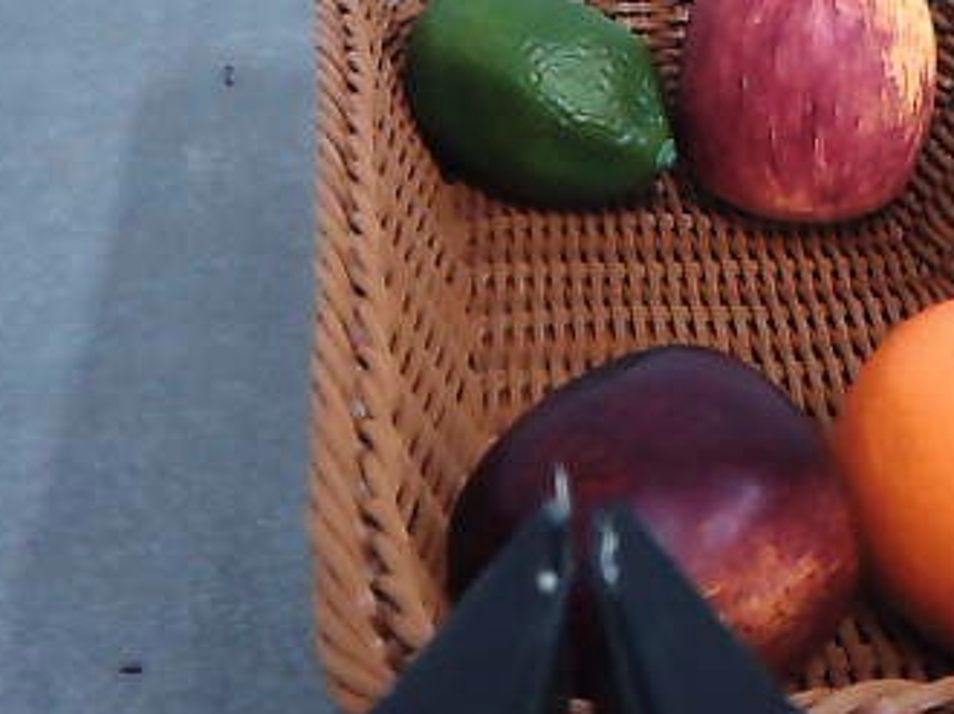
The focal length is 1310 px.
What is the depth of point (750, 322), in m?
0.34
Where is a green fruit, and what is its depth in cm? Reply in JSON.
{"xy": [536, 93], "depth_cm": 34.9}
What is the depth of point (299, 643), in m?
0.26
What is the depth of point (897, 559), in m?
0.23
